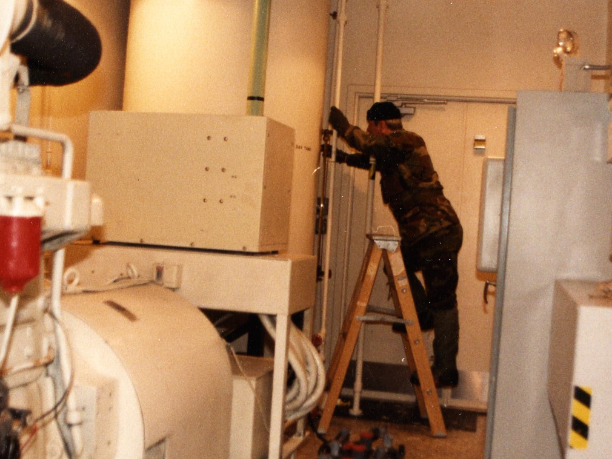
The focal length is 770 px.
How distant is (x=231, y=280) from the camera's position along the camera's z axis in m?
2.52

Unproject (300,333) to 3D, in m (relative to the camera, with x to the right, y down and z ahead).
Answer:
(-0.02, 0.40, 2.90)

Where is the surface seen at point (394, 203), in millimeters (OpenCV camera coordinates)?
(508, -151, 4470)

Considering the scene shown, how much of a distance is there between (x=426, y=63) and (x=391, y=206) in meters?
1.02

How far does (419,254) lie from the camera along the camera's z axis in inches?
171

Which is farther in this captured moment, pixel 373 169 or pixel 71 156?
pixel 373 169

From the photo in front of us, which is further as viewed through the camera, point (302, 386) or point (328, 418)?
point (328, 418)

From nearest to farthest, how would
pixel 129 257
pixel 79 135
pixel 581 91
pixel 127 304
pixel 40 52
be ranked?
pixel 40 52, pixel 127 304, pixel 129 257, pixel 581 91, pixel 79 135

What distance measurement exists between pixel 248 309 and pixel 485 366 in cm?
278

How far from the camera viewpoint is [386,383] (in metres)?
4.88

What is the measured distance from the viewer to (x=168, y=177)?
2609 millimetres

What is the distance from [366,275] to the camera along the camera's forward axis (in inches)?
164

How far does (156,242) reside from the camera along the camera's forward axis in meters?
2.61

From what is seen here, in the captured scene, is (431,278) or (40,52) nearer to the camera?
(40,52)

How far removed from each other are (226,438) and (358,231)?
9.08 ft

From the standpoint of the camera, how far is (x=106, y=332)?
1788 mm

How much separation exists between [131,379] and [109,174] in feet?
3.58

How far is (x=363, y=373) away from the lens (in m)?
4.93

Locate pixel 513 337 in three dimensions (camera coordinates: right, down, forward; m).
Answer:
(0.83, 0.43, 3.10)

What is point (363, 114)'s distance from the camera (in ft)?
16.3

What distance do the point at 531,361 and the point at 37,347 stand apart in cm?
210

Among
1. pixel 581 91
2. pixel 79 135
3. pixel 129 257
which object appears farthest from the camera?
pixel 79 135

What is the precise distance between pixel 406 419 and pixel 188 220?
2.29m
